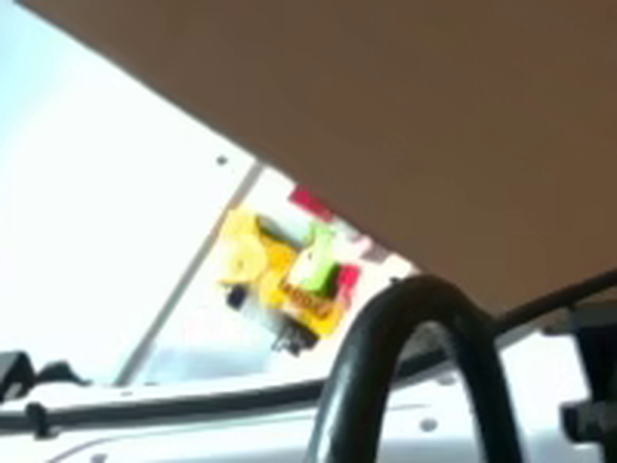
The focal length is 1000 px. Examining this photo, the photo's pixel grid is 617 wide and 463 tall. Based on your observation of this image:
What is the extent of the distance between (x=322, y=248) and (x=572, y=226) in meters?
1.721

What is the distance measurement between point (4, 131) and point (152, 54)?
2.048m

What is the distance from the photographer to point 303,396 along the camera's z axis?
273 mm

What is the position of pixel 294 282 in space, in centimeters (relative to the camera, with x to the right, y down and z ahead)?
(-3.5, 13.1, 250.6)

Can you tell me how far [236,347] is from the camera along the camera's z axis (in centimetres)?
276.0

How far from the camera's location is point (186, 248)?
2850 mm

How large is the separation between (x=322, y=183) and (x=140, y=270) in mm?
2075

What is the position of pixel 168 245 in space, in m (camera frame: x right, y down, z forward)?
(-0.398, 0.044, 2.854)

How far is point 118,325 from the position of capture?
298.5 centimetres

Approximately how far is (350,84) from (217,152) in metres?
1.917

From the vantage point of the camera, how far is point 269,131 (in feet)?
2.883

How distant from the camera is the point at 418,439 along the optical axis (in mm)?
255

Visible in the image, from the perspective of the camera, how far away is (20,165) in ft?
9.274

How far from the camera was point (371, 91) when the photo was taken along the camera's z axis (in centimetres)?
83.4

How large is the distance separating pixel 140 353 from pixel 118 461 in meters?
2.782

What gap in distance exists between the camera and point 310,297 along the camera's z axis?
8.100 ft

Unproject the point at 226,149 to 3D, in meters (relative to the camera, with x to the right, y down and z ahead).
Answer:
(-0.219, -0.213, 2.725)
